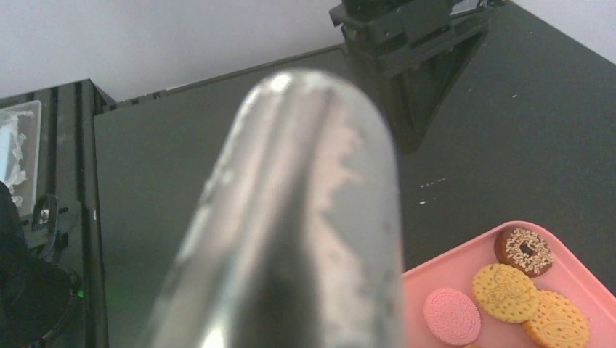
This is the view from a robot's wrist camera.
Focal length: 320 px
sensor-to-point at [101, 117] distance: 399 millimeters
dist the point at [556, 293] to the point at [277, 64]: 415 millimeters
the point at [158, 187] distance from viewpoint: 337 millimeters
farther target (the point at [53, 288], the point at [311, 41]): the point at [311, 41]
